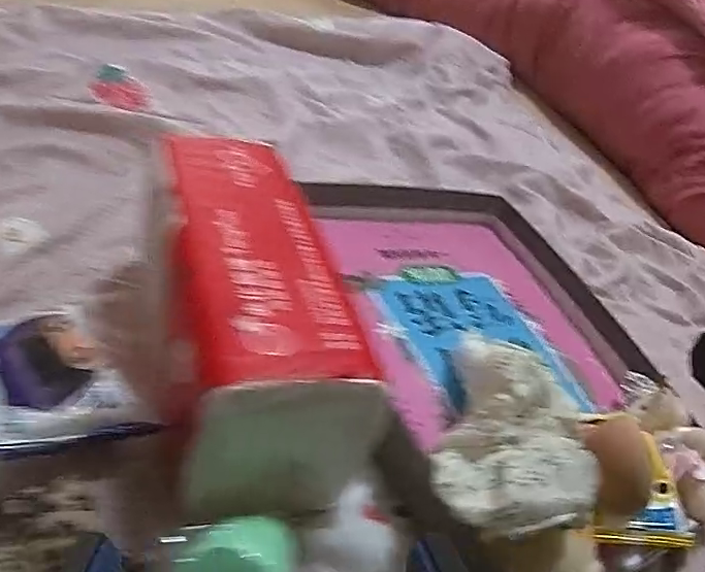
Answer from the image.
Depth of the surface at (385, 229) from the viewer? Roughly 46.7 cm.
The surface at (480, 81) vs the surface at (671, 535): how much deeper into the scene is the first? Roughly 56.7 cm.
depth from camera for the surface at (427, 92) Roughly 75.6 cm.
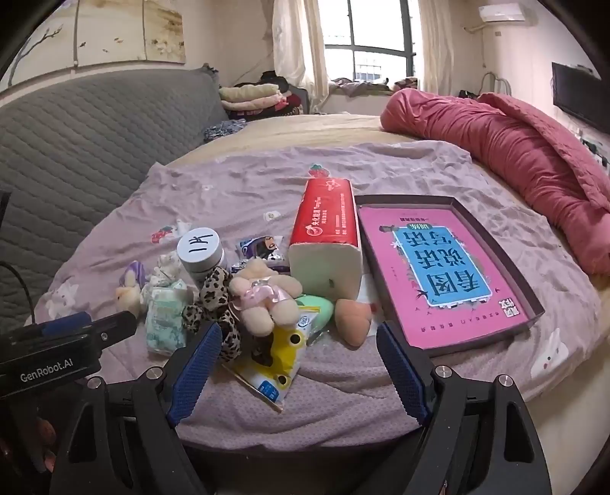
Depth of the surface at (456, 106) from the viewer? Roughly 74.9 cm.
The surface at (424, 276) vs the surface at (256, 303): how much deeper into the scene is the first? Roughly 9.4 cm.
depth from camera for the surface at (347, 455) Roughly 17.8 cm.
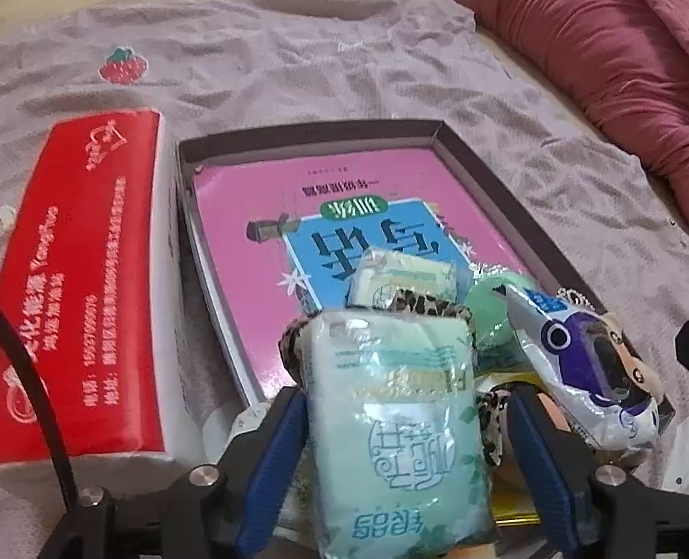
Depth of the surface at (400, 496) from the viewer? Roughly 9.8 cm.
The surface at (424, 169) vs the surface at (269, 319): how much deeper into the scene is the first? Roughly 11.3 cm.
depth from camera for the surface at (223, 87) Roughly 35.8 cm.
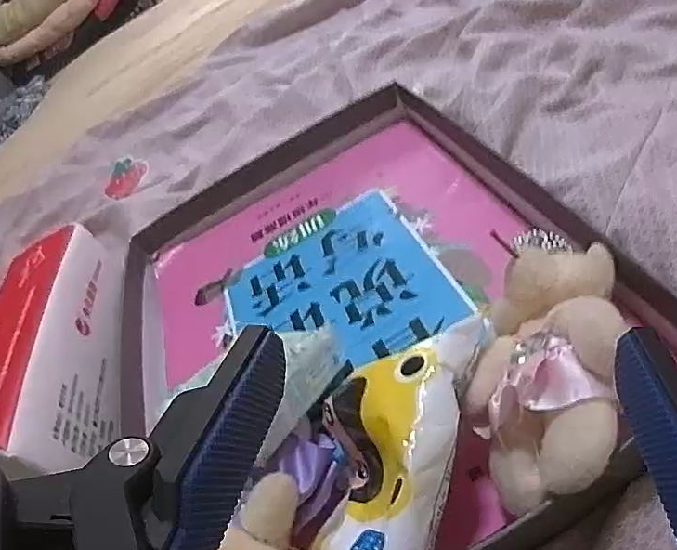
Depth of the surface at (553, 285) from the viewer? Roughly 19.4 cm.
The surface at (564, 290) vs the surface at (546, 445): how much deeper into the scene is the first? Roughly 3.8 cm.
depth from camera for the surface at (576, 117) Roughly 30.7 cm.
